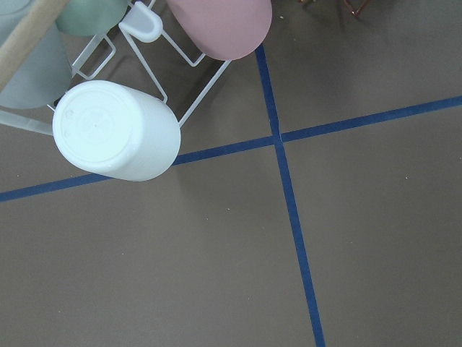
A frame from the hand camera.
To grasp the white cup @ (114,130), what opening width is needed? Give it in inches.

2.2 inches, roughly.

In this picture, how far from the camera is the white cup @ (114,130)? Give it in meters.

It's 0.202 meters away.

